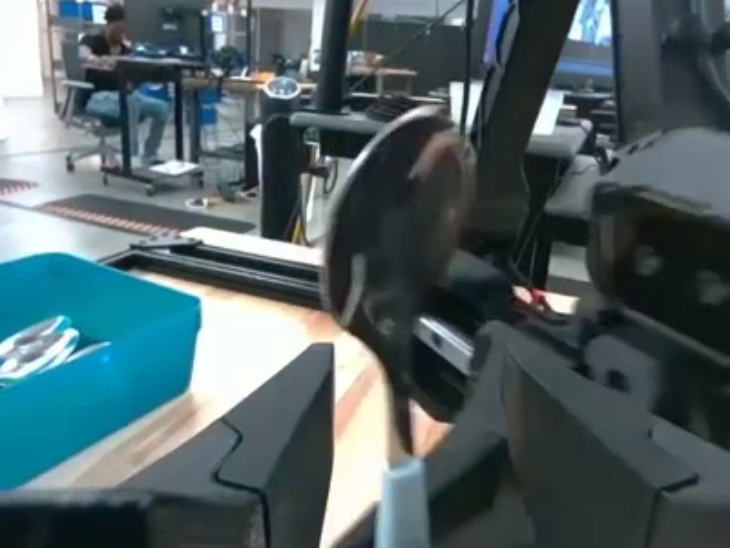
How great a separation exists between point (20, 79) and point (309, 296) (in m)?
5.859

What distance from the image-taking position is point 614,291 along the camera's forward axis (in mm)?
166

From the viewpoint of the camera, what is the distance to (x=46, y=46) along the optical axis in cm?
542.4

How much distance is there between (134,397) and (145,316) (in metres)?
0.077

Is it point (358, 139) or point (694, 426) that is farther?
point (358, 139)

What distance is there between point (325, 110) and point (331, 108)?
10mm

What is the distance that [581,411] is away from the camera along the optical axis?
0.077 m

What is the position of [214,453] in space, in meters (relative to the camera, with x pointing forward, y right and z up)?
(0.065, -0.016, -0.020)

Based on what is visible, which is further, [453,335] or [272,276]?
[272,276]

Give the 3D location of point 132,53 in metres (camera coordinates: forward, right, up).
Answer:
(4.199, -1.670, 1.578)

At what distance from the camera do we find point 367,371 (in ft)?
1.601

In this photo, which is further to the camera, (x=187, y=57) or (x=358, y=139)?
(x=187, y=57)

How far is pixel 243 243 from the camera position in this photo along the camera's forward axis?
0.747 meters

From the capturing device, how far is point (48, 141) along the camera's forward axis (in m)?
5.249

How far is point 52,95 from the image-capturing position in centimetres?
554.6

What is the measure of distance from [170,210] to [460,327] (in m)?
4.010

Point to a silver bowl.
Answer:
[396,249]

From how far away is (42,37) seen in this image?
5404 millimetres
